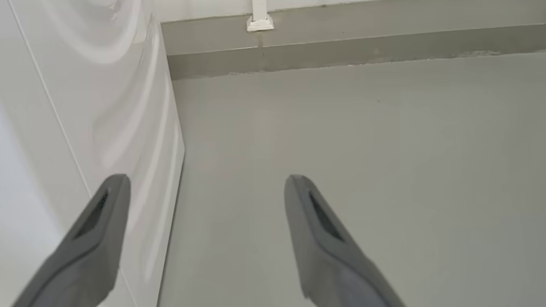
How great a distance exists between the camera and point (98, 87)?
361 millimetres

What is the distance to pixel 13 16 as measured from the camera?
0.740ft

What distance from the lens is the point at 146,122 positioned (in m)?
0.525

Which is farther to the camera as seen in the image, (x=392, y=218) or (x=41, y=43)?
(x=392, y=218)

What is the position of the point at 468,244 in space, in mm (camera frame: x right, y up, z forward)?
(285, -136, 646)

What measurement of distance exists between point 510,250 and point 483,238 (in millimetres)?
36

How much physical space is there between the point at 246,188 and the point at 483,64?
72.7cm

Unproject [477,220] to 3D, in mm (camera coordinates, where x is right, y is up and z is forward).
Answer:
(314, -106, 684)

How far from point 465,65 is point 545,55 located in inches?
7.93

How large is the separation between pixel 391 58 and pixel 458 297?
27.68 inches

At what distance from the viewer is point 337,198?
0.724 metres

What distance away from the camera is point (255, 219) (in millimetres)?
686

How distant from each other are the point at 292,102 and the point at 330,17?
1.316 ft

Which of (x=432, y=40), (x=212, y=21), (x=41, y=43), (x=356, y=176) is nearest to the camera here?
(x=41, y=43)

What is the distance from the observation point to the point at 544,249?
640 millimetres

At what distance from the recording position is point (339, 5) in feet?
4.258

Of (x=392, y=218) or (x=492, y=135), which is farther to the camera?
(x=492, y=135)

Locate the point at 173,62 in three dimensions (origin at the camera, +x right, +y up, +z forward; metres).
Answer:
(-0.283, 0.258, 1.074)

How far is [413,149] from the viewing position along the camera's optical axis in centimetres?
83.2

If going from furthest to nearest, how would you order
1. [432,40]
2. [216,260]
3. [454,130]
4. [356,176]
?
1. [432,40]
2. [454,130]
3. [356,176]
4. [216,260]

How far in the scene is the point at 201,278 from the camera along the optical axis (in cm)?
58.9

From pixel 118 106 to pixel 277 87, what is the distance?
0.668 meters

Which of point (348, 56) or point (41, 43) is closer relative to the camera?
point (41, 43)
